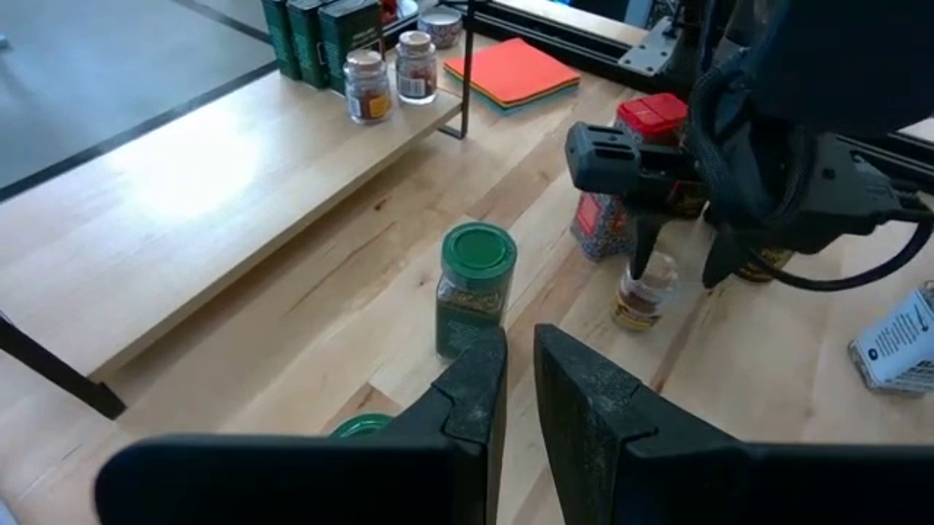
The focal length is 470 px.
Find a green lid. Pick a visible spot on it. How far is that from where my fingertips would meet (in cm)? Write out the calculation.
Where the fingertips would meet: at (514, 348), depth ≈ 11.0 cm
Green lid: at (477, 248), depth ≈ 27.7 cm
Ahead = object depth − fingertip depth = 27.7 − 11.0 = 16.7 cm
Right of the fingertips ≈ -0.6 cm
Down from the fingertips ≈ -2.9 cm
Straight-line distance = √(ahead² + right² + down²) = √(16.7² + (-0.6)² + (-2.9)²) = 17.0 cm
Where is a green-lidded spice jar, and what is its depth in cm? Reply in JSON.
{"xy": [283, 51], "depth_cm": 48.4}
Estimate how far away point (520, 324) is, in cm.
37.1
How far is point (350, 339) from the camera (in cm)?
35.6
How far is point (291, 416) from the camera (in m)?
0.32
